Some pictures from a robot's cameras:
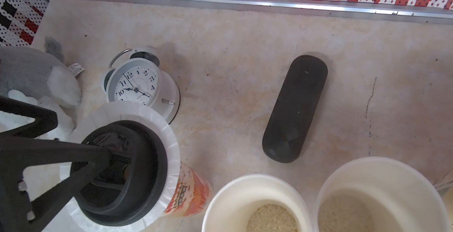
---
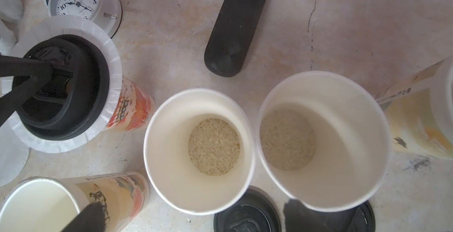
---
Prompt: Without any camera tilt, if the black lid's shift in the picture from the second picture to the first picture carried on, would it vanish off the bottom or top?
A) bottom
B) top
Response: A

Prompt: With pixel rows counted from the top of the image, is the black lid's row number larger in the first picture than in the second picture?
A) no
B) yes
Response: B

